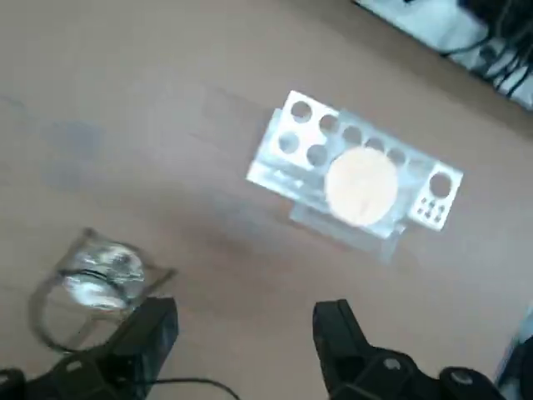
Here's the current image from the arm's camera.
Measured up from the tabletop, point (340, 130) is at 96 mm.
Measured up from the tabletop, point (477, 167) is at 0 mm.
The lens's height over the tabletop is 423 mm.
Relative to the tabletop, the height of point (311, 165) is 97 mm.
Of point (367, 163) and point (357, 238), point (367, 163) is higher.
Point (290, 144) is 93 mm above the tabletop.
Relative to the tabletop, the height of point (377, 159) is 100 mm.
